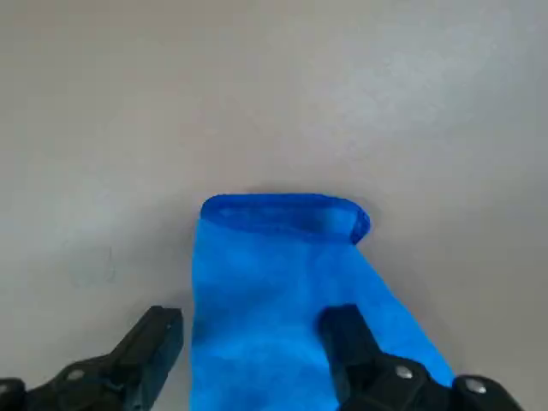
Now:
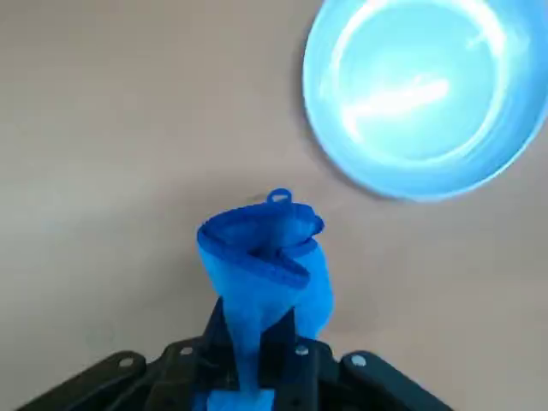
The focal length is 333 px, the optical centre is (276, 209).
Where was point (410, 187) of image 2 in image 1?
out of view
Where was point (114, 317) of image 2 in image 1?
[115, 239]
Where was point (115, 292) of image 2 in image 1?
[112, 197]
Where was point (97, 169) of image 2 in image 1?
out of view
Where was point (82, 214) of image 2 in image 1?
[51, 72]
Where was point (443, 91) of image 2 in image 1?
out of view
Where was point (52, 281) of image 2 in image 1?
[17, 190]
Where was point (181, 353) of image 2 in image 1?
on the gripper
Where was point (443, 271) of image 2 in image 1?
out of view
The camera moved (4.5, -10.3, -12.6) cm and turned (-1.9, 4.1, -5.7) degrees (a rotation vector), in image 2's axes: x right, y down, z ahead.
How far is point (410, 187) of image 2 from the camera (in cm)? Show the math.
Match in image 1: out of view, so can't triangulate
Depth ≈ 27.7 cm
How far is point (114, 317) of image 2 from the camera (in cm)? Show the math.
Match in image 1: (115, 239)
Lens distortion: small
With the camera's turn undone = (115, 239) rotated by (1.9, -4.1, 5.7) degrees = (83, 211)
Shift in y = 211 − 317 = -106 px
Pixels from centre = 211 − 209 = 2 px
Depth = (focal length × move down − pixels from centre × move ahead) ÷ shift = (333 × (-10.3) − 2 × (-12.6)) ÷ (-106) = (-3429.9 − (-25.2)) ÷ (-106) = -3404.7 ÷ (-106) = 32.1 cm
